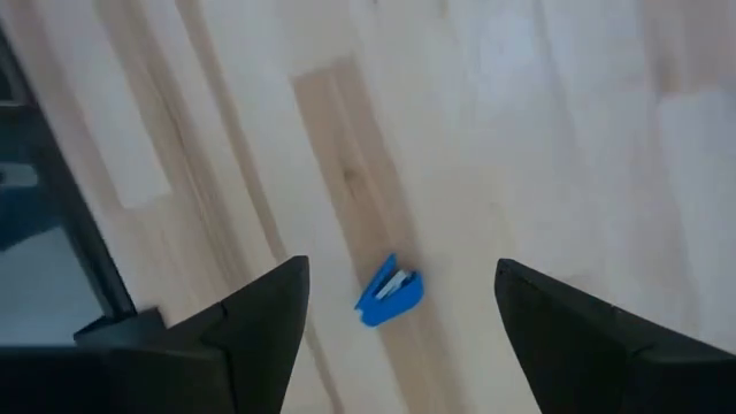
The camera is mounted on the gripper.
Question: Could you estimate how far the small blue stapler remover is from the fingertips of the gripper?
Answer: about 99 mm

